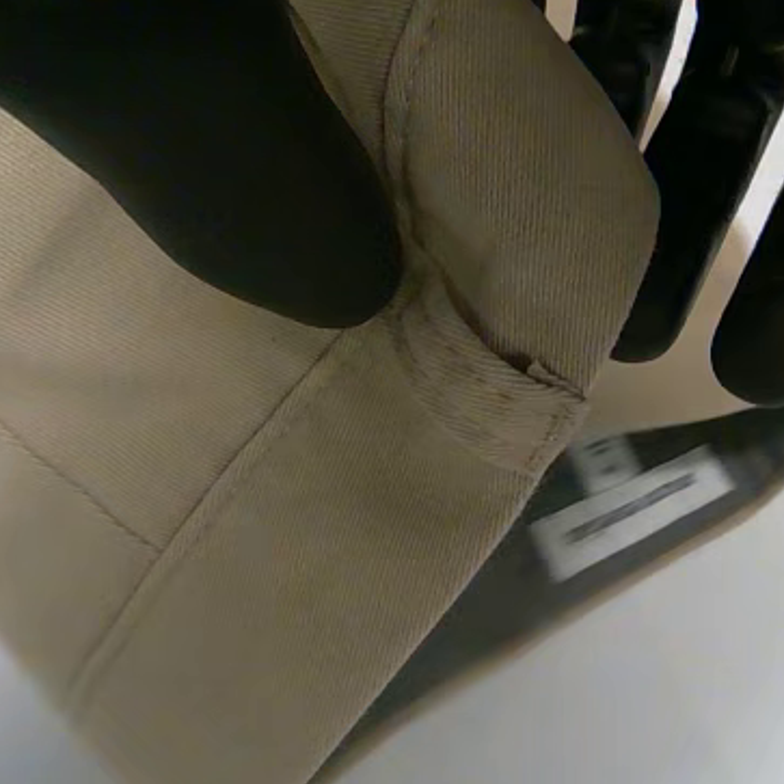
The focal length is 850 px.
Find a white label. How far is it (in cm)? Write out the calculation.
Pixel: (616, 517)
Edges: (619, 484), (645, 537)
Span in pixels = sqrt((645 - 619)**2 + (537 - 484)**2) = 59 px
True span ~ 1.7 cm
Distance from the camera = focal length * true span / span in pixels = 850 * 1.7 / 59 = 24.5 cm
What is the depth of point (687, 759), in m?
0.218
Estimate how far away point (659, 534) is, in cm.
25.0
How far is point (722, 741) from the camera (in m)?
0.225
